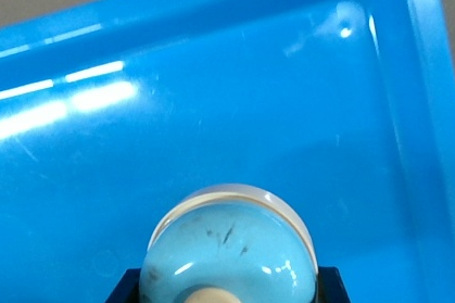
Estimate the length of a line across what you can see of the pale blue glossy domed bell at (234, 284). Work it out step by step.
Physical size ≈ 5.4 cm
Endpoints: (140, 284), (315, 284)
Size in the image = 315 - 140 = 175 px
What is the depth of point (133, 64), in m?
0.218
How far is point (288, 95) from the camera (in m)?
0.215
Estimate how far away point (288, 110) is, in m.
0.216
